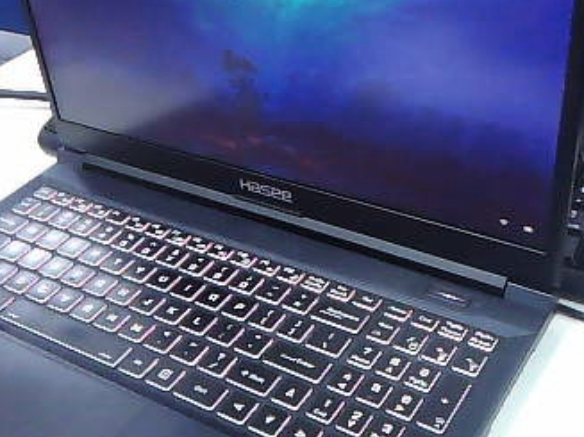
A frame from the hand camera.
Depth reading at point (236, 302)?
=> 44.4cm
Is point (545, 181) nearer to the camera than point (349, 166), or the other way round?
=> Point (545, 181)
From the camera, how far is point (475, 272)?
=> 42.6cm
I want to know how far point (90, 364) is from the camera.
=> 42.0cm
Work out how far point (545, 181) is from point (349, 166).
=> 11.0cm
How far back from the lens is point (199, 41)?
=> 46.2cm
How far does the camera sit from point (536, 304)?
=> 41.3cm
